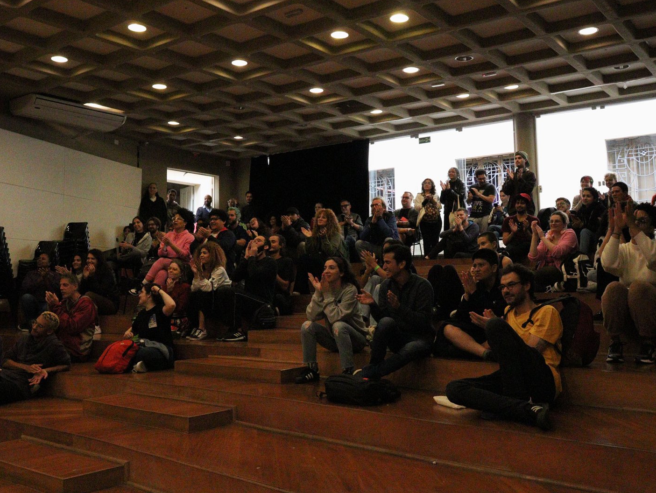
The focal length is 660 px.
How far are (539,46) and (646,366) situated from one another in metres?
5.35

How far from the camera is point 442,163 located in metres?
11.8

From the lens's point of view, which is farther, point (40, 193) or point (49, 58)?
point (40, 193)

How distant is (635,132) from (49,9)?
27.1 ft

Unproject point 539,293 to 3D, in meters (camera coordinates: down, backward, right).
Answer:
(0.41, -5.71, 1.85)

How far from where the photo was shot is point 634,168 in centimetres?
997

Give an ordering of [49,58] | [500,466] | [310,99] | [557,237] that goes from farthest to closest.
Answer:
1. [310,99]
2. [49,58]
3. [557,237]
4. [500,466]

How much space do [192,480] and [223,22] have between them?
5473 mm

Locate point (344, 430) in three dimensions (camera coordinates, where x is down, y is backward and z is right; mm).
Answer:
(1053, -3776, 97)

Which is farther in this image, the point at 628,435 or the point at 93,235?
the point at 93,235

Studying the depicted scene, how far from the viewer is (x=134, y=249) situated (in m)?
9.34

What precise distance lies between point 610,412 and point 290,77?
22.6 feet

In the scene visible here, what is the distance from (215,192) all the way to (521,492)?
1188 centimetres

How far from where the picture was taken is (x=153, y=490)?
345 cm

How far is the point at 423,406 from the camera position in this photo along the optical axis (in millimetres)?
3903

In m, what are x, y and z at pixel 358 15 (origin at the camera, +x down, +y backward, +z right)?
(-2.53, -7.17, 0.34)

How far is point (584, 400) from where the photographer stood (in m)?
3.78

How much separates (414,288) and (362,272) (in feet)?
13.2

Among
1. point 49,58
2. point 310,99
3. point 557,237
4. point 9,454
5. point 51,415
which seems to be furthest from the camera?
point 310,99

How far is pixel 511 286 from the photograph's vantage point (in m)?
3.83

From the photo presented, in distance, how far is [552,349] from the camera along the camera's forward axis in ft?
12.0

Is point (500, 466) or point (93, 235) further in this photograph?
point (93, 235)

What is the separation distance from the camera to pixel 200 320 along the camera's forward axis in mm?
6710
